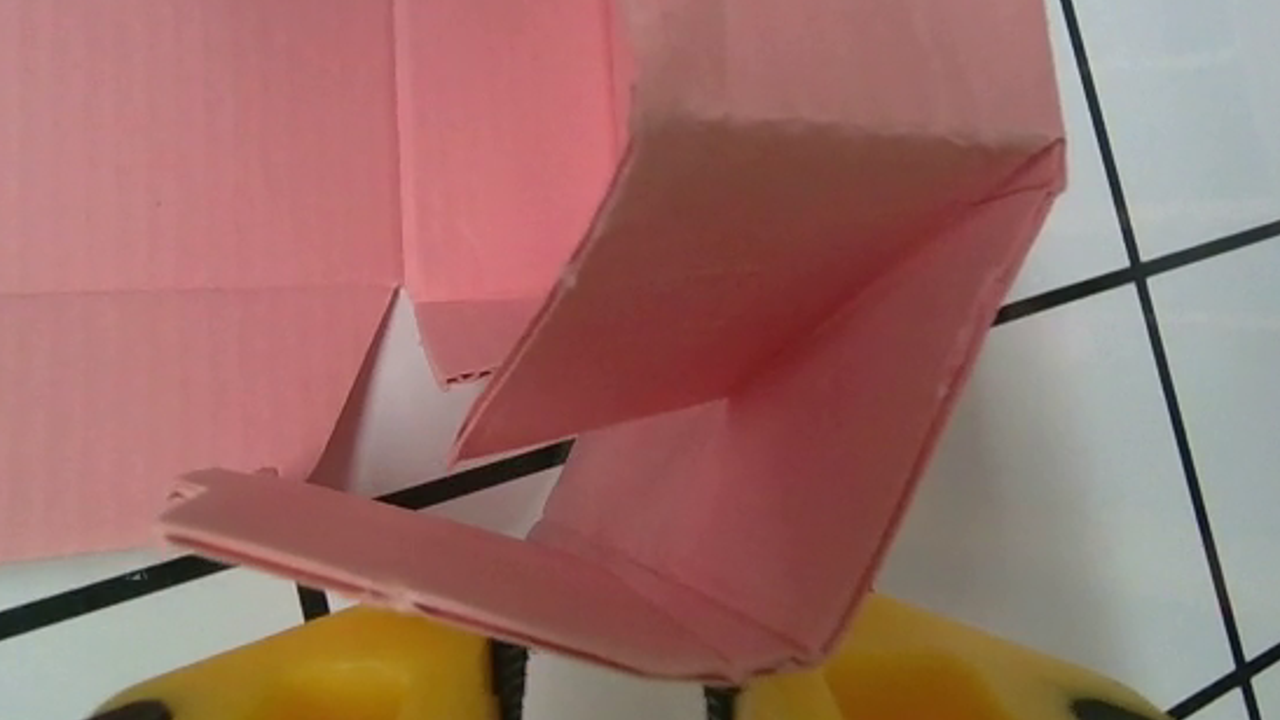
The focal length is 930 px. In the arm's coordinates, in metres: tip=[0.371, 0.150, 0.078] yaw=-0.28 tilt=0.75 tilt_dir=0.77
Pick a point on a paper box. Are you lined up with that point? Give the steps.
Paper box: pixel (668, 209)
Spot straight below the gripper: (445, 546)
Offset right in the image ≈ -0.012 m, ignoring height (the point only appears right of the landing spot because of the viewpoint)
Offset up in the image ≈ 0.032 m
Image right, in the arm's axes = (cos(yaw), sin(yaw)) = (cos(-0.28), sin(-0.28)) = (0.961, -0.276)
Image up, in the arm's axes = (-sin(yaw), cos(yaw)) = (0.276, 0.961)
Move = offset right × image right + offset up × image up = -0.012 × (0.961, -0.276) + 0.032 × (0.276, 0.961) = (-0.003, 0.034) m
Target = tip + move = (0.371, 0.150) + (-0.003, 0.034) = (0.368, 0.184) m
Length of the move = √((-0.003)² + 0.034²) = 0.034 m
Lined up (within 0.02 m)? 0.034 ≥ 0.02, so no
